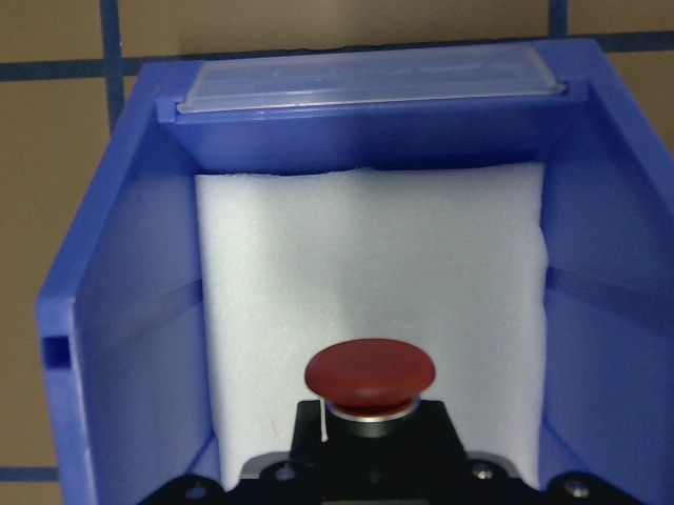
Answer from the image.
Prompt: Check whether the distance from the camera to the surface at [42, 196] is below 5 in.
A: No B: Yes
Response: A: No

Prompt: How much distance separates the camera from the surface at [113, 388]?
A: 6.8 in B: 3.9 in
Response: A: 6.8 in

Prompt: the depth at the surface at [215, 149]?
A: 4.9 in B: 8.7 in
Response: B: 8.7 in

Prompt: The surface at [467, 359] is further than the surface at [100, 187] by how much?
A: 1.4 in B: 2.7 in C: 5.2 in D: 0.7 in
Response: B: 2.7 in

